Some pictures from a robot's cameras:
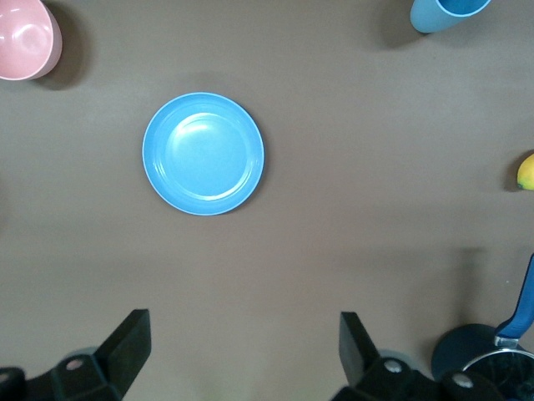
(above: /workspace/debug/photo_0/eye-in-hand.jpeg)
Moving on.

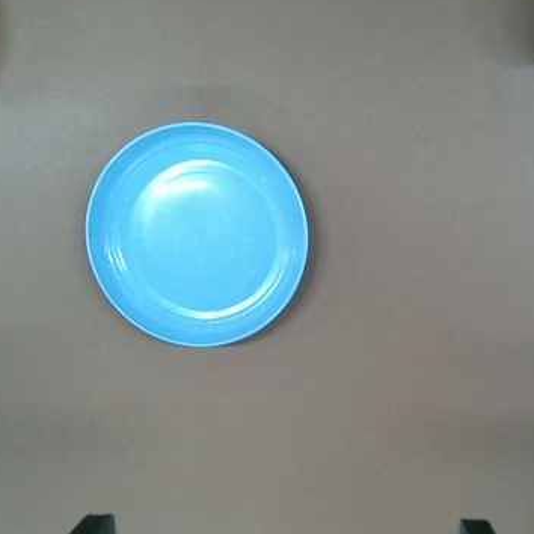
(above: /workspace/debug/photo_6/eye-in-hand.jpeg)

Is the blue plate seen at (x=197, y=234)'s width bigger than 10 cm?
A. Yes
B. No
A. Yes
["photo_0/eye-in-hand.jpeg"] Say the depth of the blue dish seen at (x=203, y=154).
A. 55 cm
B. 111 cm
A. 55 cm
